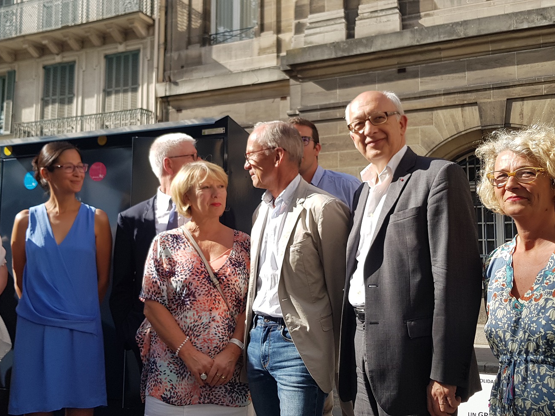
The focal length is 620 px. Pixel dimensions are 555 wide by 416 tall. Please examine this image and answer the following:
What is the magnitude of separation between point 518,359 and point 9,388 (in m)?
3.87

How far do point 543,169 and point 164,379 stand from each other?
2151 mm

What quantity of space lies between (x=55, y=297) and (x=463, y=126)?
29.3ft

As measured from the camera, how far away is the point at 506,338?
7.71ft

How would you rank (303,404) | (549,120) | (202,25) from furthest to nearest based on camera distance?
(202,25) → (549,120) → (303,404)

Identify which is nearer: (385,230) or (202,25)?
(385,230)

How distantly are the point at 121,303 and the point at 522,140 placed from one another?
273 cm

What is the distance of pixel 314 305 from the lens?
120 inches

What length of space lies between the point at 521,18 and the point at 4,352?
9707mm

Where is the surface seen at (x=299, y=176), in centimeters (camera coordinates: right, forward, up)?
(12, 337, 17)

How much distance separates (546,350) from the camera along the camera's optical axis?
2224 millimetres

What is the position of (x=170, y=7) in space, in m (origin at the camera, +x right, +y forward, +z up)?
(-2.75, 16.01, 5.16)

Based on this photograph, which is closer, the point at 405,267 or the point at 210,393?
the point at 405,267

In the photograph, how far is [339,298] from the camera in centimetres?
314

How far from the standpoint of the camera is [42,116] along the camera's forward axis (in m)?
18.4

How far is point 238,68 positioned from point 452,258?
12.3 m

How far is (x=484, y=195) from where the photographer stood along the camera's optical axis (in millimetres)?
2683

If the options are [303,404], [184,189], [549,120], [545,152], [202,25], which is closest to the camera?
[545,152]

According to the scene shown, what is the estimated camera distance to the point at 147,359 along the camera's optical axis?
354cm

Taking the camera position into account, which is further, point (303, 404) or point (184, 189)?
point (184, 189)

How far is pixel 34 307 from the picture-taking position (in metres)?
3.97

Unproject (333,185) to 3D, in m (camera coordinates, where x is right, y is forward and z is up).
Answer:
(0.45, 5.00, 0.18)

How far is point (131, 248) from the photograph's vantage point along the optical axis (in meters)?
4.24
